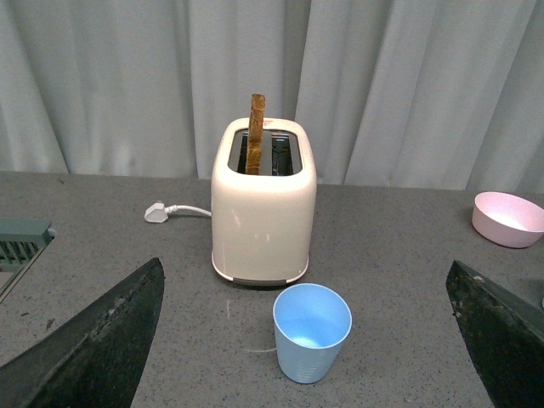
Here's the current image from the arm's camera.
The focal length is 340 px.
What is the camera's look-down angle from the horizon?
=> 33 deg
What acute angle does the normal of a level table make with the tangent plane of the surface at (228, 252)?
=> 3 deg
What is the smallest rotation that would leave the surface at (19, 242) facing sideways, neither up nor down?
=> 2 deg
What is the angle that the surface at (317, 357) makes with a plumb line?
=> 7 deg
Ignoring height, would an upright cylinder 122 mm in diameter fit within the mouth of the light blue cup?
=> nope
